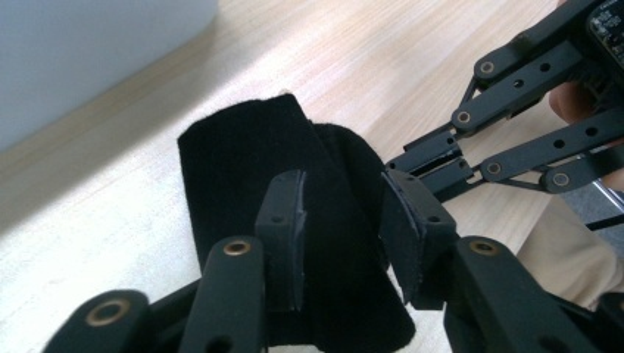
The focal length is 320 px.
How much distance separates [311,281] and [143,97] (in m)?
0.12

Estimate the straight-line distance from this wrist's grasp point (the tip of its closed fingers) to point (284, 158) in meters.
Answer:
0.04

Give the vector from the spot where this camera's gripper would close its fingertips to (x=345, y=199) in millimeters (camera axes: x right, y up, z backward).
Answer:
(3, -1, -10)

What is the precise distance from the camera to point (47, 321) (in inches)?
4.62

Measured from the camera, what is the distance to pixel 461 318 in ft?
0.22

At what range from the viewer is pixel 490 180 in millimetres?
132

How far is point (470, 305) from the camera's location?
61mm

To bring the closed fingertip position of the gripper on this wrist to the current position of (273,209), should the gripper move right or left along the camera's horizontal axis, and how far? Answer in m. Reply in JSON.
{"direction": "left", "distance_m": 0.019}

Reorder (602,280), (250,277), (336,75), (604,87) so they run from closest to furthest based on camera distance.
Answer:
(250,277) → (604,87) → (336,75) → (602,280)

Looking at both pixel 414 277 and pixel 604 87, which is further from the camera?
pixel 604 87

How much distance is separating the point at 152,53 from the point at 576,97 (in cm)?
19.1

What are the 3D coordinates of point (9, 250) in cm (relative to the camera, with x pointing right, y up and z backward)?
(-11.4, -2.8, -12.0)

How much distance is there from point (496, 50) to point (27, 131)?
0.19 meters

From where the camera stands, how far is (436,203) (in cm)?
8.2

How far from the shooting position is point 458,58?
205mm

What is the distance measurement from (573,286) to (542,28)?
0.23m

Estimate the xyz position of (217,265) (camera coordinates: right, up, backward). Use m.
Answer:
(-0.019, -0.018, -0.064)

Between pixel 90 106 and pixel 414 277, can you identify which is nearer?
pixel 414 277

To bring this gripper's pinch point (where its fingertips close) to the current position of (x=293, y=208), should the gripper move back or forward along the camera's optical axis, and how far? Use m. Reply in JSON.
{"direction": "back", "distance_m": 0.033}

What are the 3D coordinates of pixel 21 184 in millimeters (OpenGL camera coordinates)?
(-116, -3, -126)

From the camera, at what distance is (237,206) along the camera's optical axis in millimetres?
125

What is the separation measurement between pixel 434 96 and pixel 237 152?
125 millimetres

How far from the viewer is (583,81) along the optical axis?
0.409 ft

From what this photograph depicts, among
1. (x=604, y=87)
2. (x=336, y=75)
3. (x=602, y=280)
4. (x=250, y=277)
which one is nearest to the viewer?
(x=250, y=277)

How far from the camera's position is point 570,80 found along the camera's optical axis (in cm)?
12.7

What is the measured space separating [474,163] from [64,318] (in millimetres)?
209

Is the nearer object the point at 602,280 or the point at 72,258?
the point at 72,258
